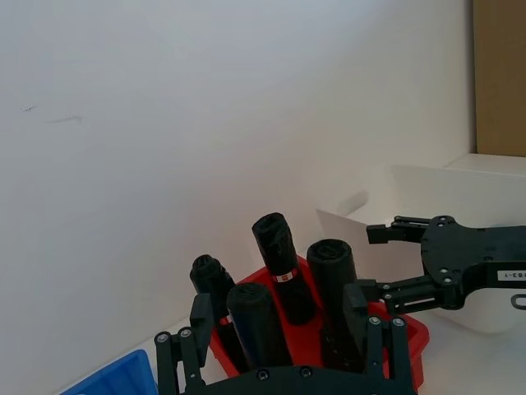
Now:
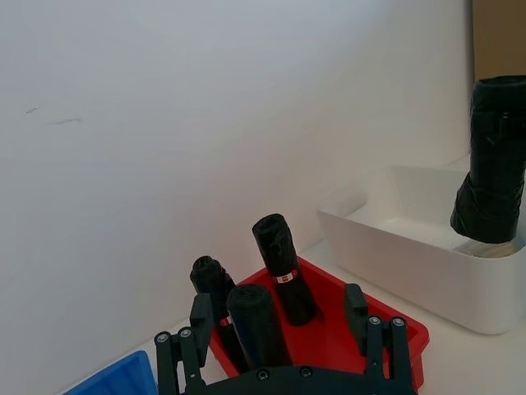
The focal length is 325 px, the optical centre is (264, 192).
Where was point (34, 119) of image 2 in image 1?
[33, 118]
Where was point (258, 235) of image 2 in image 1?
[258, 234]
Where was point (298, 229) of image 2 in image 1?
[298, 228]
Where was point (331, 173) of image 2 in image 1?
[331, 172]
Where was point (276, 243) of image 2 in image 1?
[276, 243]
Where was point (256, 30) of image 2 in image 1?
[256, 29]
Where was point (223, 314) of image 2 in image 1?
[222, 313]
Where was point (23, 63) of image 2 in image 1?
[22, 61]
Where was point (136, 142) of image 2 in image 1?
[135, 141]
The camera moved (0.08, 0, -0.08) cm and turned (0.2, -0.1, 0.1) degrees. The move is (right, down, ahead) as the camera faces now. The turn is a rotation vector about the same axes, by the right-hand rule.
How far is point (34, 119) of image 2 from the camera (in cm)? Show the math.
Match in image 1: (33, 118)
Lens distortion: small
Corrected for the turn = (33, 118) rotated by (-0.2, 0.1, -0.1) degrees = (34, 120)
Shift in y = 120 - 119 = 1 px, too small to triangulate
Estimated depth ≈ 39.5 cm
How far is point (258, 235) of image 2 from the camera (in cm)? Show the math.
Match in image 1: (258, 234)
Lens distortion: small
Corrected for the turn = (258, 234) rotated by (-0.2, 0.1, -0.1) degrees = (259, 235)
Shift in x = 259 - 258 = 1 px, too small to triangulate
Estimated depth ≈ 39.6 cm
